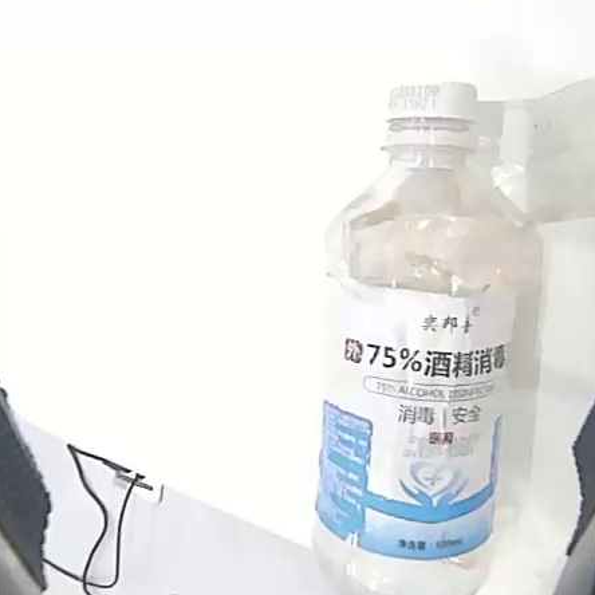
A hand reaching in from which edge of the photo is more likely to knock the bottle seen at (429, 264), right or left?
Right
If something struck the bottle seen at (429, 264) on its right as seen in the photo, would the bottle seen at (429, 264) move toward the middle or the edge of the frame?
The middle
